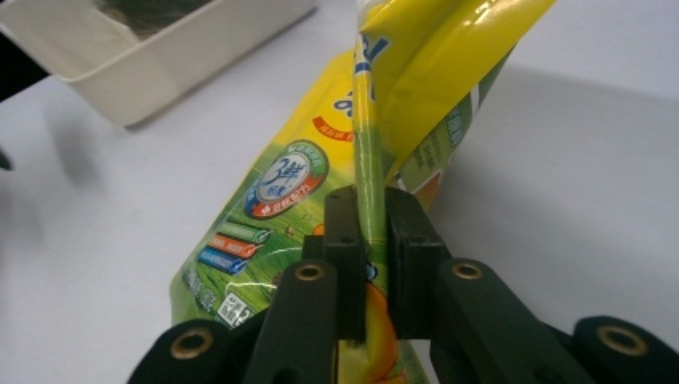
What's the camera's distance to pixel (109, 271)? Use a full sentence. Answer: Pixel (109, 271) has a depth from the camera of 0.192 m.
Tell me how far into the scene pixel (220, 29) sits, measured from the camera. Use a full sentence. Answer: Pixel (220, 29) appears at a camera distance of 0.276 m.
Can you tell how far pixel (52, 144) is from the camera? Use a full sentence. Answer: The range from the camera to pixel (52, 144) is 0.307 m.
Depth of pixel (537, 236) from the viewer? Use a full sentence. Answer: From the viewpoint of this photo, pixel (537, 236) is 0.137 m away.
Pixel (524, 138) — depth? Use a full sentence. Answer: Seen from the camera, pixel (524, 138) lies at a depth of 0.168 m.
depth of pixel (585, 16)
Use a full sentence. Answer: From where the picture was taken, pixel (585, 16) is about 0.212 m away.
